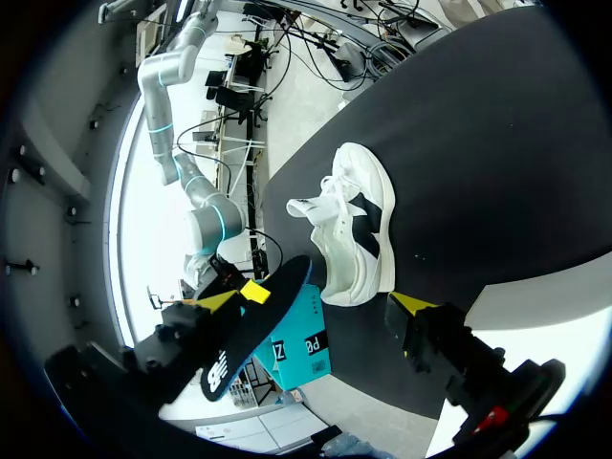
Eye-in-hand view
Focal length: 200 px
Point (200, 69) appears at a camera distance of 3.14 m.
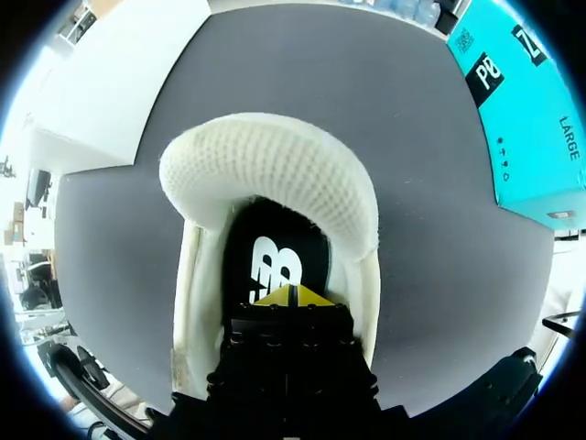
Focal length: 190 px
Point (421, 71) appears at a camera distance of 0.14 m.
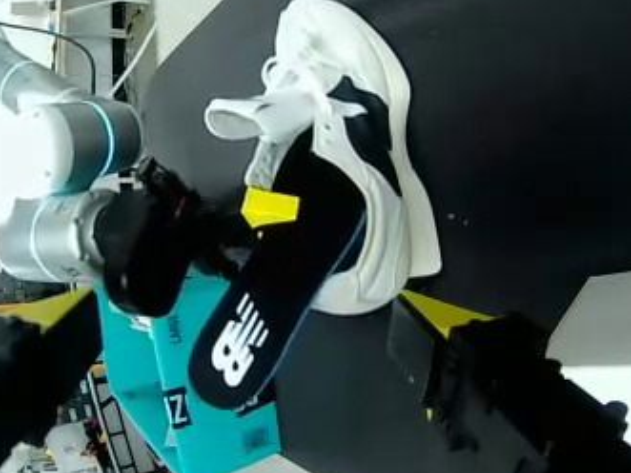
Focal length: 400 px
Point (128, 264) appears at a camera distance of 0.28 m.
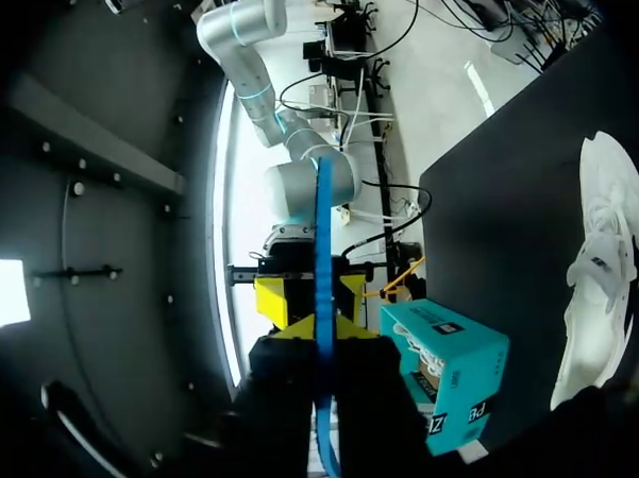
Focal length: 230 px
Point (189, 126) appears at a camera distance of 3.02 m.
